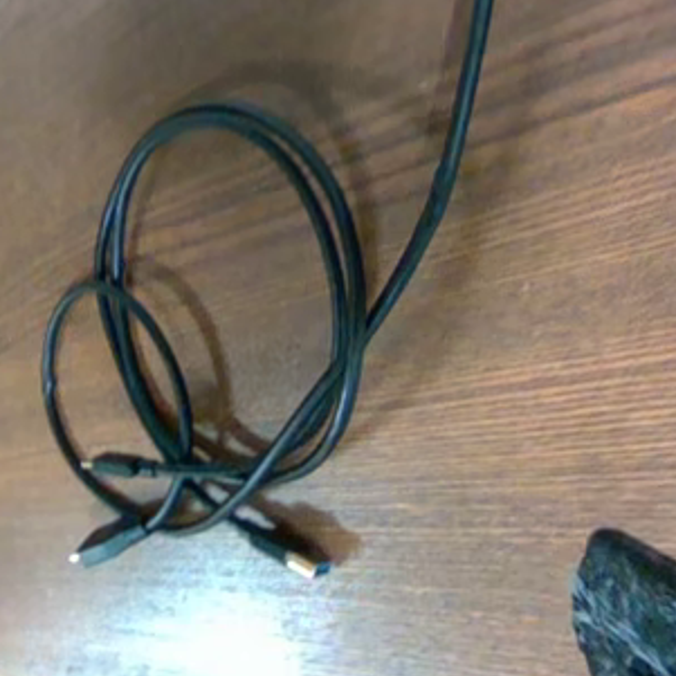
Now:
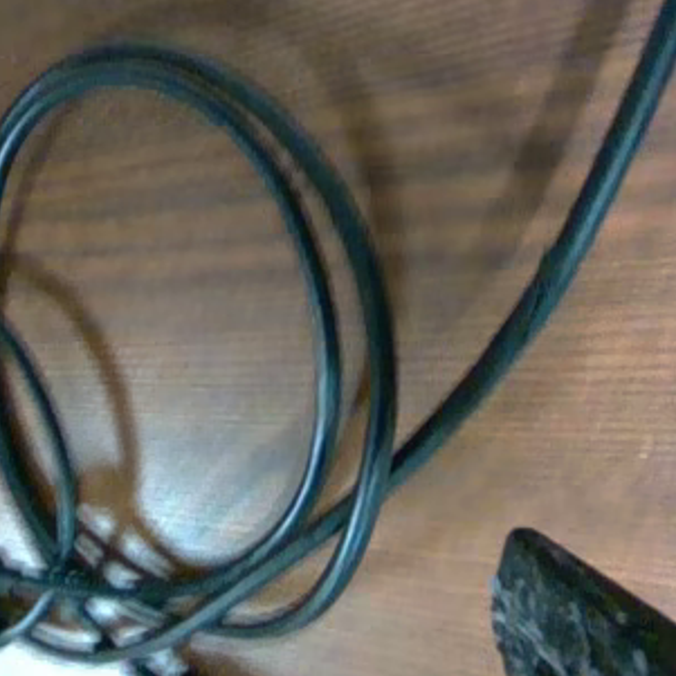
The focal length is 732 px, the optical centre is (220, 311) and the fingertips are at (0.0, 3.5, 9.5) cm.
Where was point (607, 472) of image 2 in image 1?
[507, 303]
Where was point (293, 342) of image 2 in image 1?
[316, 275]
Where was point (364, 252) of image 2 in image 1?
[345, 206]
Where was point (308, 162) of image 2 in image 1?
[309, 157]
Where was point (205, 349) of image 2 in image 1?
[263, 292]
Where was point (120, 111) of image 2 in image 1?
[196, 148]
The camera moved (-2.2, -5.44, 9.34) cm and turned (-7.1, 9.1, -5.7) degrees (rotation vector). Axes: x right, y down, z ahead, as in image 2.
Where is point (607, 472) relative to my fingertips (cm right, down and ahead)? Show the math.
Same point in image 1: (507, 303)
Lens distortion: small
With the camera's turn undone = (507, 303) rotated by (7.1, -9.1, 5.7) degrees = (385, 236)
Parallax in y = 236 - 472 = -236 px
Pixels from centre = 236 - 311 = -75 px
Depth = (focal length * move down - pixels from centre * move ahead) / parallax = (732 * (-5.44) - (-75) * 9.34) / (-236) = (-3982.08 - (-700.5)) / (-236) = -3281.58 / (-236) = 13.9 cm
Right of the camera = (x - centre x) * depth / focal length = (607 - 220) * 13.9 / 732 = 7.3 cm
Down from the camera = (y - centre y) * depth / focal length = (472 - 311) * 13.9 / 732 = 3.1 cm
Offset = (right, down, depth) - fingertips = (7.3, 3.1, 13.9) - (0.0, 3.5, 9.5) = (7.3, -0.4, 4.4) cm
Is that point where the fingertips would close? no
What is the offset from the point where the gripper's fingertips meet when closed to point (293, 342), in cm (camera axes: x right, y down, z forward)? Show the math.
Same point in image 1: (316, 275)
Lens distortion: small
With the camera's turn undone = (316, 275) rotated by (7.1, -9.1, 5.7) degrees = (207, 188)
Parallax in y = 188 - 342 = -154 px
Pixels from centre = 188 - 311 = -123 px
Depth = (focal length * move down - pixels from centre * move ahead) / parallax = (732 * (-5.44) - (-123) * 9.34) / (-154) = (-3982.08 - (-1148.82)) / (-154) = -2833.26 / (-154) = 18.4 cm
Right of the camera = (x - centre x) * depth / focal length = (293 - 220) * 18.4 / 732 = 1.8 cm
Down from the camera = (y - centre y) * depth / focal length = (342 - 311) * 18.4 / 732 = 0.8 cm
Offset = (right, down, depth) - fingertips = (1.8, 0.8, 18.4) - (0.0, 3.5, 9.5) = (1.8, -2.7, 8.9) cm
Is that point where the fingertips would close? no
